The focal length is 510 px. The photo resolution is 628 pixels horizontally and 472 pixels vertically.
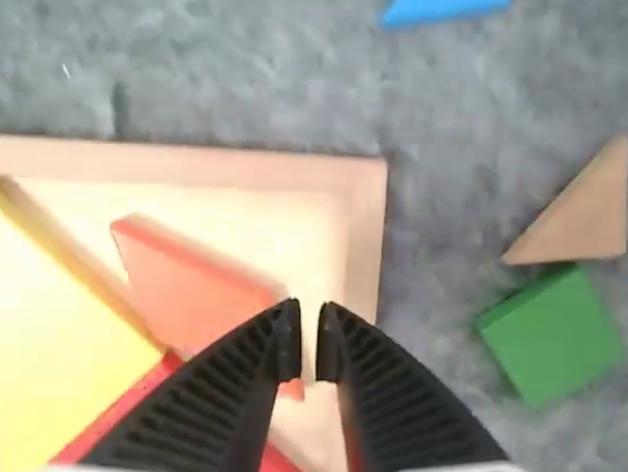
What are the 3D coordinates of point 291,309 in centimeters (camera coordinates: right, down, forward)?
(-0.5, 1.7, 12.3)

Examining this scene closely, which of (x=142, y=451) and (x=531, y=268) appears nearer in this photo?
(x=142, y=451)

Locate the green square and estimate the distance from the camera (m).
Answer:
(549, 338), 0.163 m

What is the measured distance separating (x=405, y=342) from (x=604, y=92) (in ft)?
0.33

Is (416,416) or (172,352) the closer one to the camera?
(416,416)

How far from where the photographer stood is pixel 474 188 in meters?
0.16

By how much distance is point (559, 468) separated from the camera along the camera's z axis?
0.19 meters

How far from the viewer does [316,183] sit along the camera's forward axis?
152mm

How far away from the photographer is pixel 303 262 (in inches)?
6.41

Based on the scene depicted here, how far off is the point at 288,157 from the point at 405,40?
4.8 cm

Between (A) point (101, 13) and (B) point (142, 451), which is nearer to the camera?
(B) point (142, 451)

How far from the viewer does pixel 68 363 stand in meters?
0.16

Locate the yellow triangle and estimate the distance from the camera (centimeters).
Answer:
(44, 350), 16.3 centimeters

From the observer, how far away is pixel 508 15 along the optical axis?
0.485ft

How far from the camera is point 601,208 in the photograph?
6.01 inches

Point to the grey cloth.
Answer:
(249,65)

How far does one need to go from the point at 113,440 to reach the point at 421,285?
0.356 feet

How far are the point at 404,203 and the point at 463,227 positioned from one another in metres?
0.02

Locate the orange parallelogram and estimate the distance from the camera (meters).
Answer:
[193,286], 0.158 meters

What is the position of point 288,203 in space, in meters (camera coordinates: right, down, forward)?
(-0.008, -0.010, 0.158)

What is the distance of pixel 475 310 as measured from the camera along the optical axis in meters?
0.17
